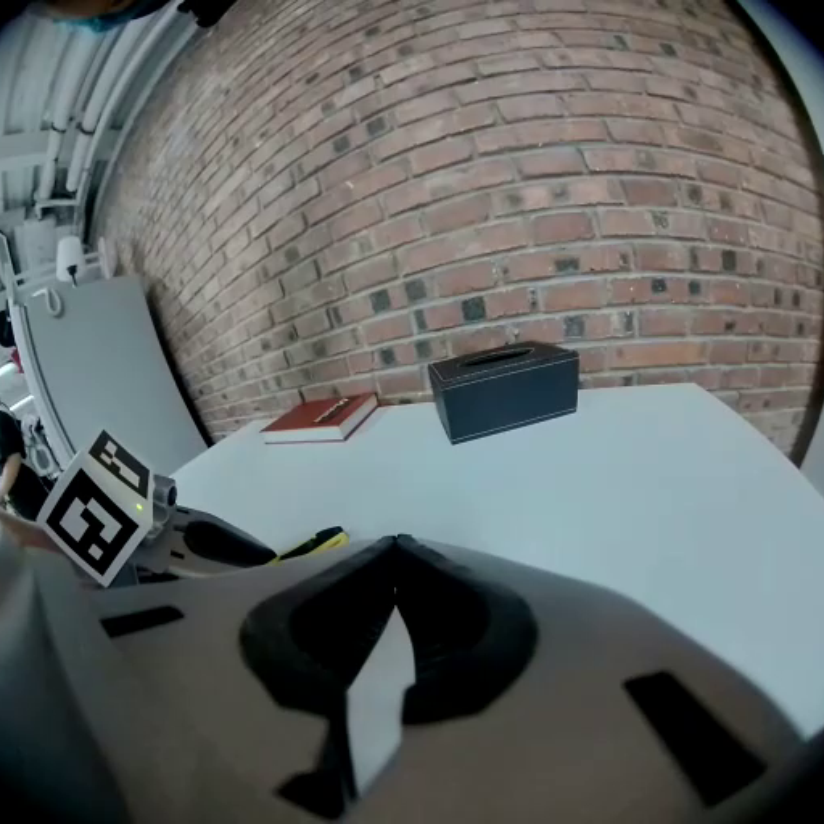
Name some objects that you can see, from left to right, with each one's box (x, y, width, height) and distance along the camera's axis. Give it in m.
red book: [262, 393, 116, 51]; 0.464 m
black tissue box: [430, 341, 149, 103]; 0.306 m

